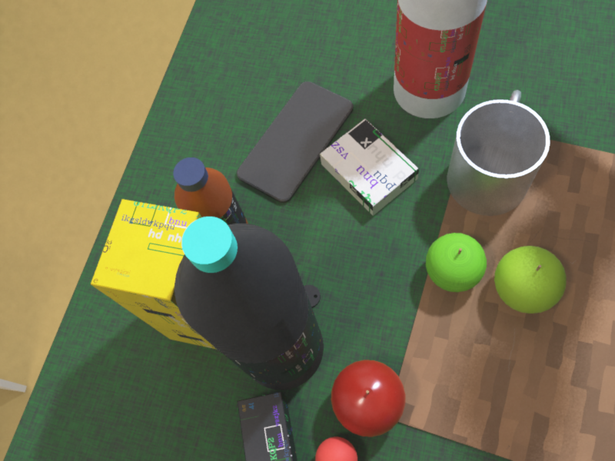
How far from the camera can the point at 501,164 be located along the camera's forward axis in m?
0.69

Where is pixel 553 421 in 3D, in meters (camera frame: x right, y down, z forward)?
(0.237, 0.184, 0.583)

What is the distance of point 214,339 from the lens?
0.41 m

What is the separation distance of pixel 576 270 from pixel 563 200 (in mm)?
82

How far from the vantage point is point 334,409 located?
22.31 inches

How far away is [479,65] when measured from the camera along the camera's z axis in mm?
749

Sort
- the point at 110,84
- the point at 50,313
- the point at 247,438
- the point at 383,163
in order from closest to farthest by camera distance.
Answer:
the point at 247,438 < the point at 383,163 < the point at 50,313 < the point at 110,84

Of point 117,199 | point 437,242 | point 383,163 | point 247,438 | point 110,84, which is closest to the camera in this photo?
point 247,438

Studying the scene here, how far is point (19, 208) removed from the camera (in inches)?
61.10

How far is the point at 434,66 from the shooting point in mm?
637

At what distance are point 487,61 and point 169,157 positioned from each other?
0.41m

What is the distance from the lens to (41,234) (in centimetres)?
151.6

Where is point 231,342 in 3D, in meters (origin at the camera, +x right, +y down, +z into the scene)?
(-0.051, 0.076, 0.410)

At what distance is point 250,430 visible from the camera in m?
0.57

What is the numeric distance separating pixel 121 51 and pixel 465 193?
1.36 m

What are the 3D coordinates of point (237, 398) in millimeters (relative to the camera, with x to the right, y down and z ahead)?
(-72, 174, 625)

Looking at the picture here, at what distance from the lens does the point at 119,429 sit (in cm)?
62.5

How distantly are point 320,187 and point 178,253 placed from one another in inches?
10.61

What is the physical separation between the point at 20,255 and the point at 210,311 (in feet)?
4.21

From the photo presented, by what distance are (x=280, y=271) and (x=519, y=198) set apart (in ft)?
1.14

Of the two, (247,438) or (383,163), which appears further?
(383,163)

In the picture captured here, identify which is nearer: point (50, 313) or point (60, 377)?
point (60, 377)

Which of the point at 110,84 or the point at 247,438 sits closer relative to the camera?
the point at 247,438
